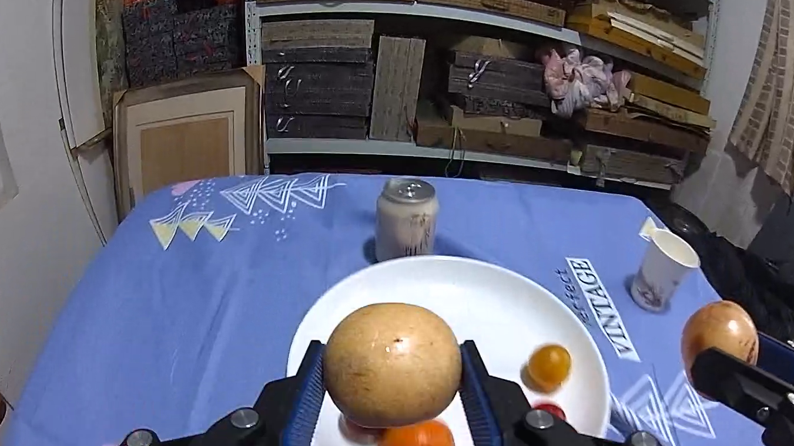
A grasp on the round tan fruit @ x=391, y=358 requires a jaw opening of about forty-three millimetres.
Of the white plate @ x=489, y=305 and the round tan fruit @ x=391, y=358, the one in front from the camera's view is the round tan fruit.
